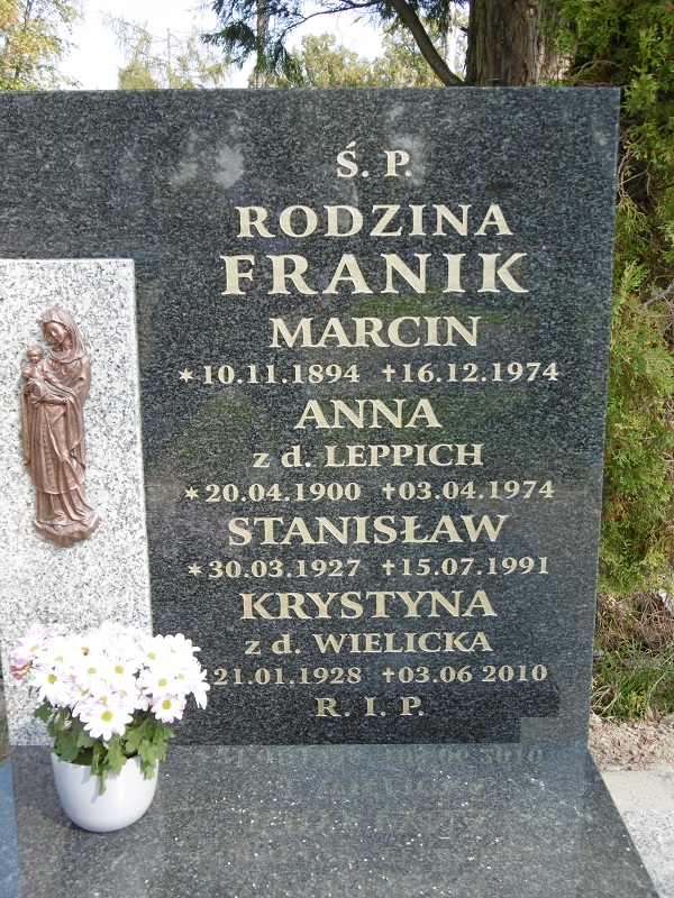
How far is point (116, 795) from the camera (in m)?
1.26
